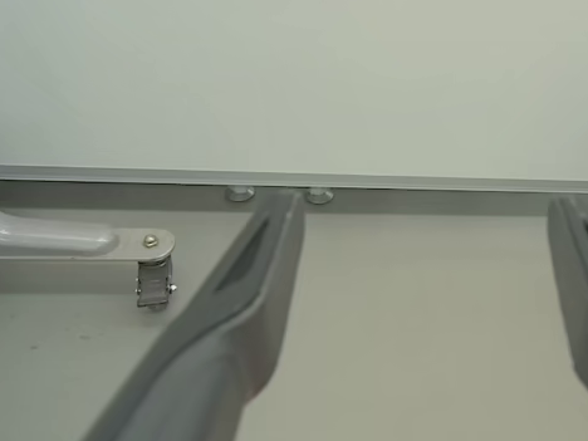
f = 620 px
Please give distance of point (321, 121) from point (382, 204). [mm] approximately 199 mm
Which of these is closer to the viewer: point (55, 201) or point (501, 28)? point (501, 28)
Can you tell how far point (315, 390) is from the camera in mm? approximately 644 mm
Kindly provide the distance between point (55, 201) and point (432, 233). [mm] approximately 504 mm
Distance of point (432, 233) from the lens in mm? approximately 839 mm
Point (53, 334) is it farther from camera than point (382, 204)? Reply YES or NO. NO
